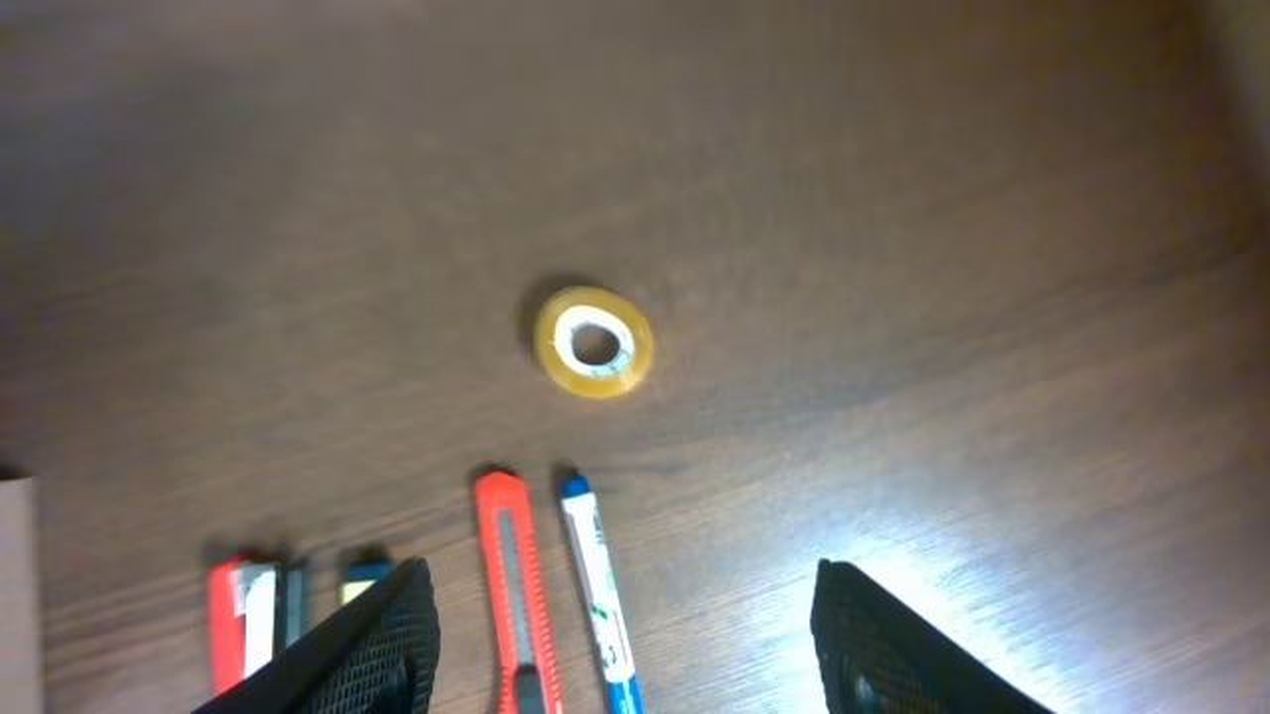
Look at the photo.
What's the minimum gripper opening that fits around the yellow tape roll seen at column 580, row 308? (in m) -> 0.059 m
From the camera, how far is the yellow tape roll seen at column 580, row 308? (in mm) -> 319 mm
